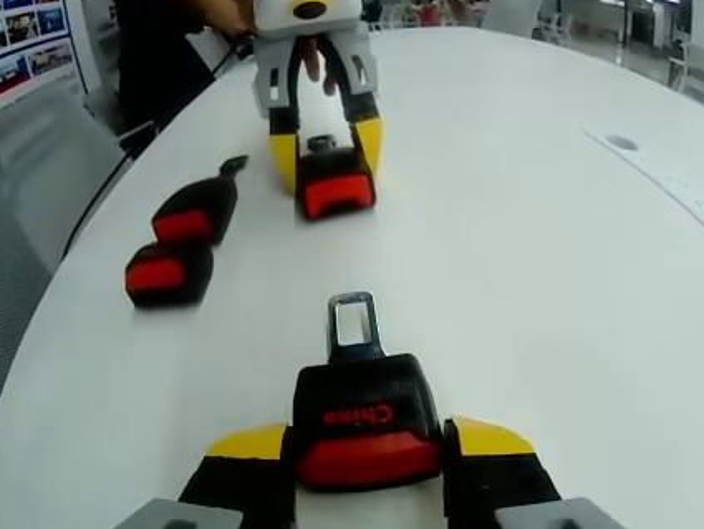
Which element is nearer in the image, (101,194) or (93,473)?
(93,473)

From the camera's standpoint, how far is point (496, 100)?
42.2 centimetres

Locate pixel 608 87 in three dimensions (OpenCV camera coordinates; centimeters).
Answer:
(50.3, -35.7, 48.9)

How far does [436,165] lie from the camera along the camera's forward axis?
0.30 meters

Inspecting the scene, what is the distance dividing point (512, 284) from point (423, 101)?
1.141 feet

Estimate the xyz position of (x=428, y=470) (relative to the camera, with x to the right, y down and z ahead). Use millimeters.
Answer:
(25, 68, 100)

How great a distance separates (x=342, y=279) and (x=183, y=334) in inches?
3.91

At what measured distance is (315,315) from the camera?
18.4 centimetres

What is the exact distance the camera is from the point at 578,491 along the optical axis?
0.10 m

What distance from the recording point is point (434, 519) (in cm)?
10.0

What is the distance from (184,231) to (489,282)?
0.648ft

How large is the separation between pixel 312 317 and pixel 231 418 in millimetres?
68

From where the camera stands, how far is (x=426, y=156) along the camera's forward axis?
314 millimetres

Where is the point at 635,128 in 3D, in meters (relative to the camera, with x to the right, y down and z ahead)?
(0.387, -0.192, 0.338)

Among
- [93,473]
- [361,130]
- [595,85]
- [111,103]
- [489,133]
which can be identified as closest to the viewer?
[93,473]

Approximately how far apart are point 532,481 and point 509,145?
13.06 inches

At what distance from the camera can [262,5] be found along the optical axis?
0.18 meters

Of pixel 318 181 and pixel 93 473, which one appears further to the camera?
pixel 318 181

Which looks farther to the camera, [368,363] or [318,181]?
[318,181]

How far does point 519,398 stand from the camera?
132 millimetres

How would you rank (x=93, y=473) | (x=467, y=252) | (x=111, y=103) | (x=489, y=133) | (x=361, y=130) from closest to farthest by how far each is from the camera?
(x=93, y=473), (x=467, y=252), (x=361, y=130), (x=489, y=133), (x=111, y=103)

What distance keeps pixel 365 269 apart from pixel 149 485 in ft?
0.54

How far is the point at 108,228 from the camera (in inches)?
12.16
